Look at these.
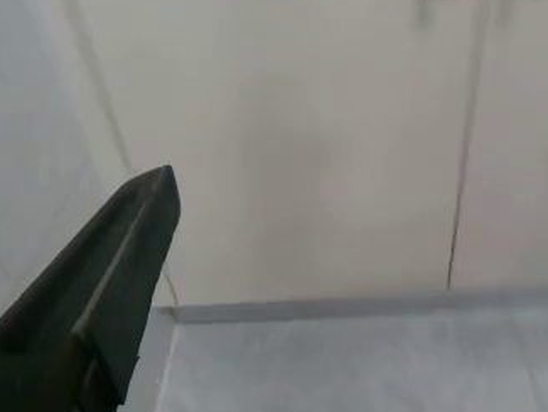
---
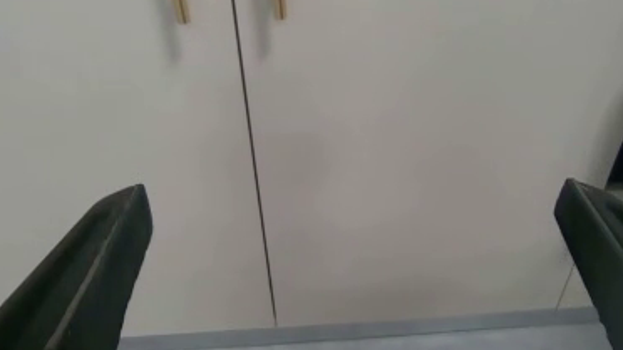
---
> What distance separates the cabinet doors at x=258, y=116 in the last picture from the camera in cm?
Close to 56.6 cm.
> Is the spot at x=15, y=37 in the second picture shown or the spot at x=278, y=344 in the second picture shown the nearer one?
The spot at x=15, y=37 in the second picture shown.
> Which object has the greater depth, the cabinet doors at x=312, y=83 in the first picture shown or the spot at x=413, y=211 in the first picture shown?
the spot at x=413, y=211 in the first picture shown
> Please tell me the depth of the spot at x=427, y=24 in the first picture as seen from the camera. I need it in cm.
Looks like 54.6 cm.
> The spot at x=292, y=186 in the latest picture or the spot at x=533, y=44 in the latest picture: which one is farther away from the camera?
The farther one is the spot at x=292, y=186 in the latest picture.
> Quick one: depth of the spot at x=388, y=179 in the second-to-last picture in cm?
Roughly 68.2 cm from the viewpoint.
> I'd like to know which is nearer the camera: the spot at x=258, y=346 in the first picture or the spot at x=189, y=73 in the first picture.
Looks like the spot at x=189, y=73 in the first picture.
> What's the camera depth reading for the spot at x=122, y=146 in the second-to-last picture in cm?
It's 62.7 cm away.
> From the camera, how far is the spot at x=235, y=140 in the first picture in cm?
Somewhere near 65.8 cm.
